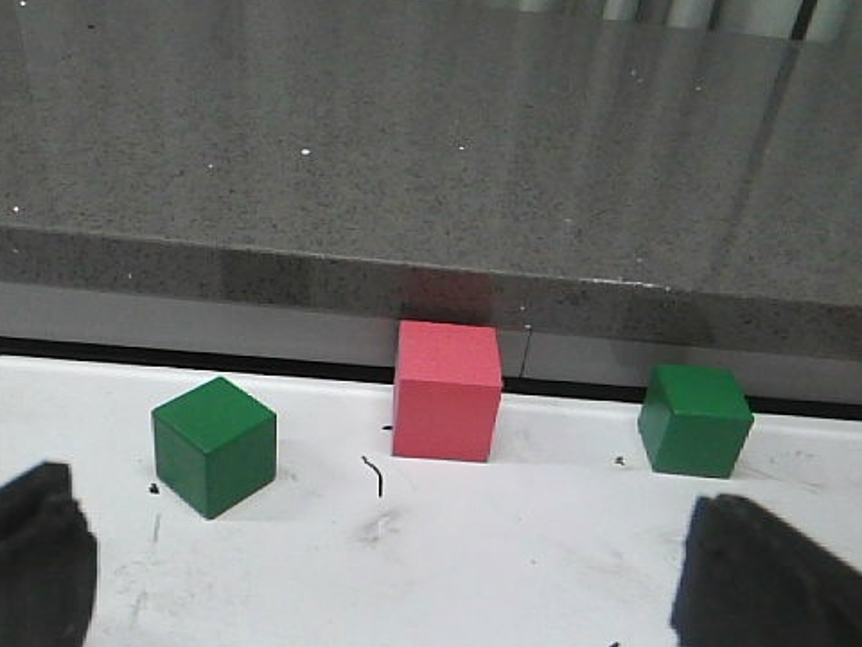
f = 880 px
How far from the camera would you say the green cube at pixel (214, 434) is? Reply in plain English. Looks like 0.461 m.
How far does the pink cube at pixel (446, 405) lie from the point of view of this shot? Reply in plain English. It's about 0.507 m away.
Before I pick it up, is the green cube at pixel (214, 434) wider than 0.1 m? (yes/no) no
The pink cube at pixel (446, 405) less wide than 0.038 m? (yes/no) no
